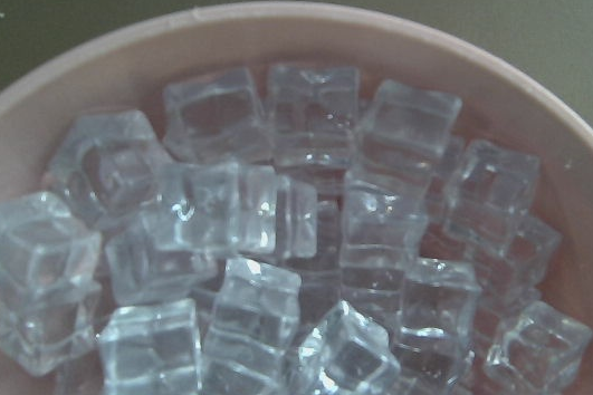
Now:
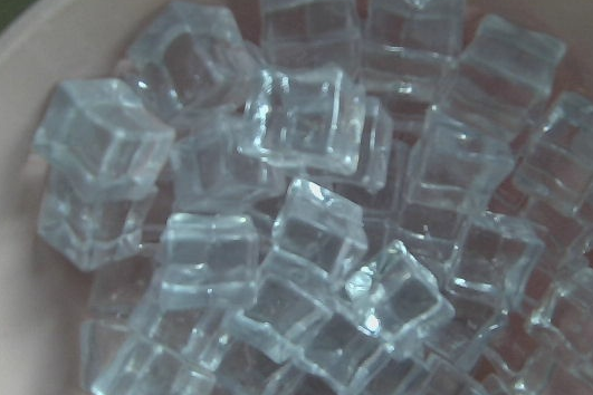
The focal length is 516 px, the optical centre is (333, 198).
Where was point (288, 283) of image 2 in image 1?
[232, 364]
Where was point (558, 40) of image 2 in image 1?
[454, 96]
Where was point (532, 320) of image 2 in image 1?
[490, 361]
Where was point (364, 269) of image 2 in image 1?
[314, 332]
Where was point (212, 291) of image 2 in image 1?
[165, 378]
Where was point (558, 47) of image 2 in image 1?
[454, 102]
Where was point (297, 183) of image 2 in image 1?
[232, 263]
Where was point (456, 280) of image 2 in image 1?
[406, 332]
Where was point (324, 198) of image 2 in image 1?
[262, 272]
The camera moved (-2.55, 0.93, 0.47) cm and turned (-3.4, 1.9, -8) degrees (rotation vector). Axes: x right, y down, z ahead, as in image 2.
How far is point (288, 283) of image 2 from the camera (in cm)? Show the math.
Match in image 1: (232, 364)
Lens distortion: small
With the camera's turn undone = (232, 364) rotated by (3.4, -1.9, 8) degrees = (196, 315)
Shift in x = 196 - 288 = -92 px
Pixels from centre = 196 - 333 = -137 px
Depth = (focal length · move right - pixels from centre · move ahead) / shift = (516 · (-2.55) - (-137) · 0.47) / (-92) = (-1315.8 - (-64.39)) / (-92) = -1251.41 / (-92) = 13.6 cm
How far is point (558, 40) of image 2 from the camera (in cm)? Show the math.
Match in image 1: (454, 96)
Lens distortion: small
With the camera's turn undone = (454, 96) rotated by (3.4, -1.9, 8) degrees = (453, 82)
Shift in x = 453 - 558 = -105 px
Pixels from centre = 453 - 333 = 120 px
Depth = (focal length · move right - pixels from centre · move ahead) / shift = (516 · (-2.55) - 120 · 0.47) / (-105) = (-1315.8 - 56.4) / (-105) = -1372.2 / (-105) = 13.1 cm
